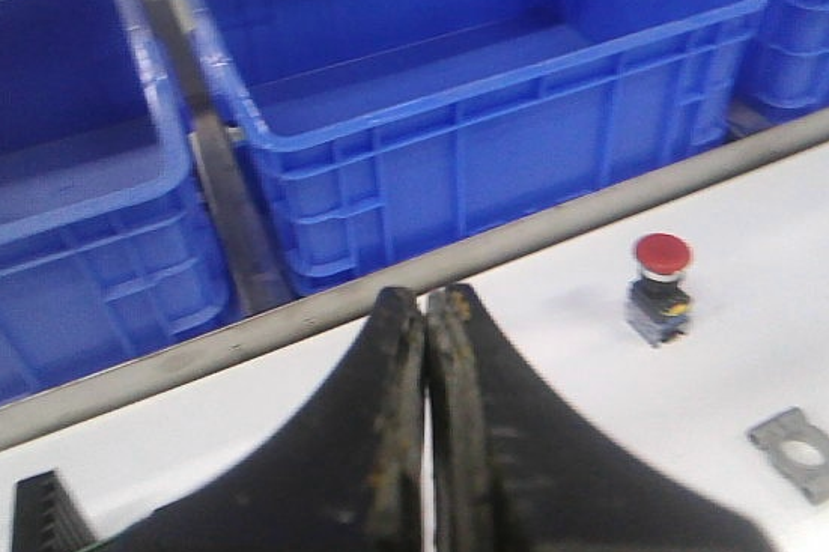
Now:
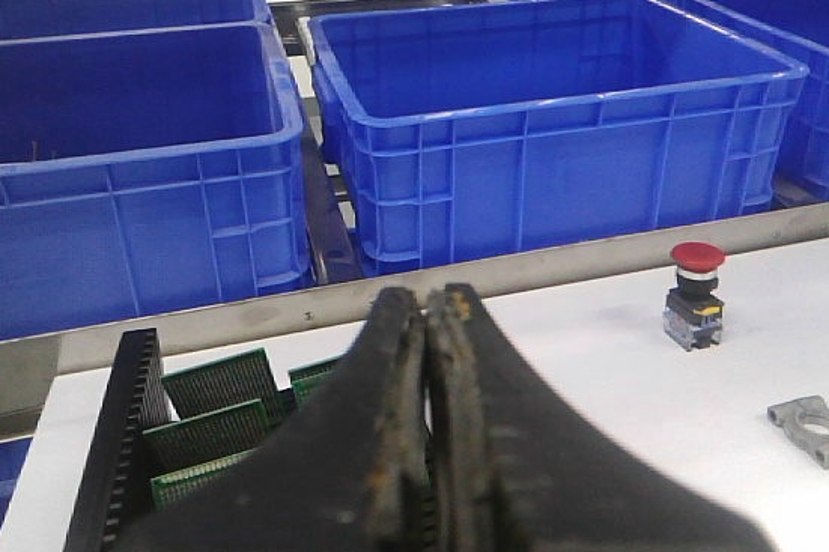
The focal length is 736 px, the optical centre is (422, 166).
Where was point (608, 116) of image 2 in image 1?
[550, 85]
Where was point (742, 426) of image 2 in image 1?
[723, 452]
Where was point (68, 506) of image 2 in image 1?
out of view
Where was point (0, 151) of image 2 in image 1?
out of view
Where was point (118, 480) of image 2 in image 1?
out of view
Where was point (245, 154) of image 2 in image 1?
[125, 212]
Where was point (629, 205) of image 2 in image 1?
[576, 166]
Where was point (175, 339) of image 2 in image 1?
[89, 401]
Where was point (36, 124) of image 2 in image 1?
out of view
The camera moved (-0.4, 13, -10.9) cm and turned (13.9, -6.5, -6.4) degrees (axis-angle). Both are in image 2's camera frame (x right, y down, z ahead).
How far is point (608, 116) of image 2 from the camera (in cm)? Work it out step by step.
Same point in image 1: (550, 85)
Lens distortion: small
Corrected for the turn = (550, 85) rotated by (-13.9, 6.5, 6.4) degrees = (638, 285)
Shift in y = 285 - 116 = 169 px
Pixels from centre = 285 - 166 = 119 px
Depth = (focal length * move down - pixels from centre * move ahead) / shift = (736 * 13 - 119 * (-10.9)) / 169 = (9568 - (-1297.1)) / 169 = 10865.1 / 169 = 64.3 cm
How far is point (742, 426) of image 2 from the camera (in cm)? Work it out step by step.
Same point in image 1: (723, 452)
Lens distortion: small
Corrected for the turn = (723, 452) rotated by (-13.9, 6.5, 6.4) degrees = (828, 756)
Shift in y = 756 - 426 = 330 px
Pixels from centre = 756 - 166 = 590 px
Depth = (focal length * move down - pixels from centre * move ahead) / shift = (736 * 13 - 590 * (-10.9)) / 330 = (9568 - (-6431)) / 330 = 15999 / 330 = 48.5 cm
